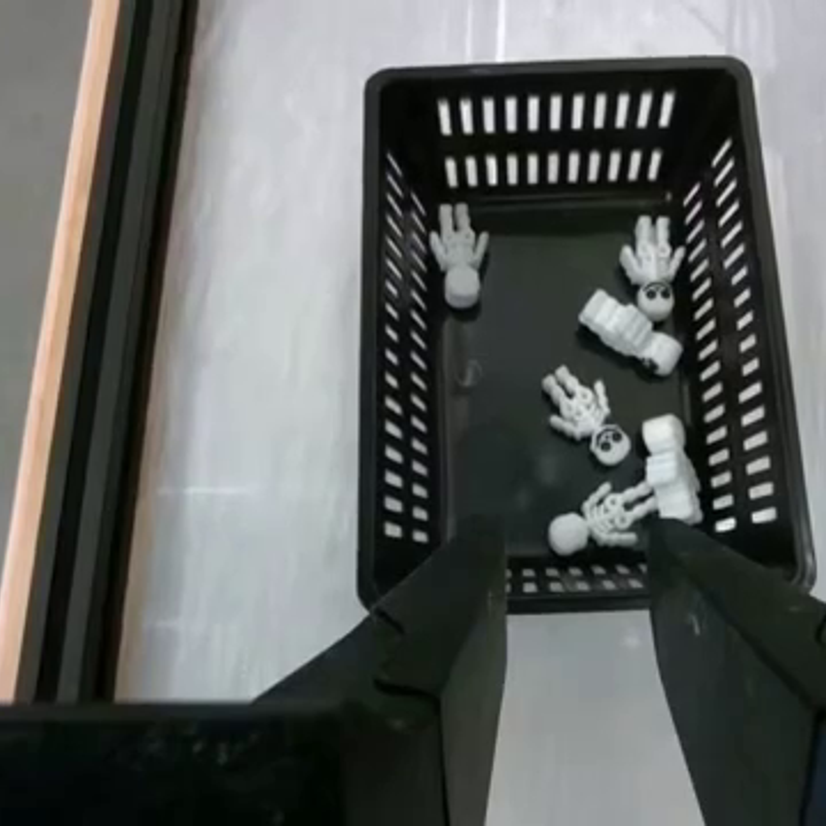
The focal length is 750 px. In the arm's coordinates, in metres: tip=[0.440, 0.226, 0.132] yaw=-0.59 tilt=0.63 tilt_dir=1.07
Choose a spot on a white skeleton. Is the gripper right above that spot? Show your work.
White skeleton: at (455, 244)
Spot straight below the gripper: (573, 585)
Error right in the image: about -0.037 m
Error up in the image: about 0.114 m
Image right, in the arm's axes = (cos(yaw), sin(yaw)) = (cos(-0.59), sin(-0.59)) = (0.831, -0.556)
Image up, in the arm's axes = (-sin(yaw), cos(yaw)) = (0.556, 0.831)
Move = error right * image right + error up * image up = -0.037 * (0.831, -0.556) + 0.114 * (0.556, 0.831) = (0.033, 0.115) m
Goal = tip + move = (0.440, 0.226) + (0.033, 0.115) = (0.473, 0.341) m
Distance to move = sqrt(0.033^2 + 0.115^2) = 0.120 m
Lined up (within 0.02 m)? 0.120 >= 0.02, so no
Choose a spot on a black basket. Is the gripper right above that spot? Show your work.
Black basket: at (574, 147)
Spot straight below the gripper: (573, 585)
Error right in the image: about 0.004 m
Error up in the image: about 0.141 m
Image right, in the arm's axes = (cos(yaw), sin(yaw)) = (cos(-0.59), sin(-0.59)) = (0.831, -0.556)
Image up, in the arm's axes = (-sin(yaw), cos(yaw)) = (0.556, 0.831)
Move = error right * image right + error up * image up = 0.004 * (0.831, -0.556) + 0.141 * (0.556, 0.831) = (0.082, 0.115) m
Goal = tip + move = (0.440, 0.226) + (0.082, 0.115) = (0.522, 0.341) m
Distance to move = sqrt(0.082^2 + 0.115^2) = 0.141 m
Lined up (within 0.02 m)? 0.141 >= 0.02, so no
